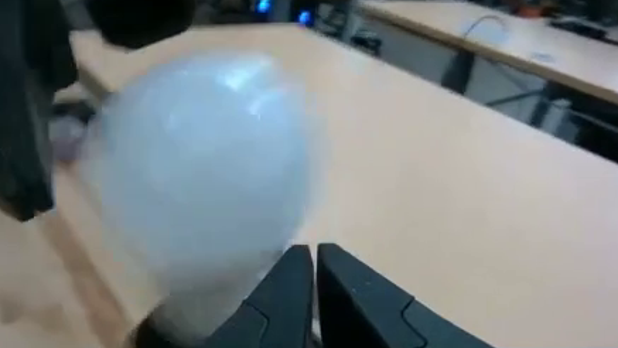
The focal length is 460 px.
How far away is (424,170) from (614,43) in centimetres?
148.4

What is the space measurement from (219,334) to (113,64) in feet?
3.084

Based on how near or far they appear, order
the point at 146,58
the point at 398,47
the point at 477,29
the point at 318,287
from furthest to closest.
the point at 398,47
the point at 477,29
the point at 146,58
the point at 318,287

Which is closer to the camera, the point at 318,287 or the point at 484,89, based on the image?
the point at 318,287

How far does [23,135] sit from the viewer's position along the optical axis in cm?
10.7

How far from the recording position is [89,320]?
39.1 centimetres

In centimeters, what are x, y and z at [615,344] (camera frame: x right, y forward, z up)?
(31.5, 48.7, -17.6)

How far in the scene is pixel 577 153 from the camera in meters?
0.927

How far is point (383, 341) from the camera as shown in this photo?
0.063 meters

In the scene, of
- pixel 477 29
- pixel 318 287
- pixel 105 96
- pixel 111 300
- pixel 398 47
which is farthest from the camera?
pixel 398 47

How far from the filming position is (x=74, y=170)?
580 mm

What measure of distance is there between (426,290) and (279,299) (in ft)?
1.500

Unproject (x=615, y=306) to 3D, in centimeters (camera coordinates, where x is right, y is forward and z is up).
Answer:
(35.0, 54.3, -15.1)

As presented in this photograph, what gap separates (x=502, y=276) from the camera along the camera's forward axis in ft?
1.799

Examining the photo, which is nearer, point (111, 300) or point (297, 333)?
point (297, 333)

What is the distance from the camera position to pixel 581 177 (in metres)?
0.830

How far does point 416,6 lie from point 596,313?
1422 millimetres

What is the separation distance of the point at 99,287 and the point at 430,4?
169.5 centimetres

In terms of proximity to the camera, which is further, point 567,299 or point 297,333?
point 567,299

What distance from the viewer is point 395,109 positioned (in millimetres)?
950

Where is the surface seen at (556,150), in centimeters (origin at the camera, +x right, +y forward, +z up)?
(47.7, 92.1, 4.5)

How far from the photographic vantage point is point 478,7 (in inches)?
74.90

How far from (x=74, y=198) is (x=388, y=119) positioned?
58.2 centimetres
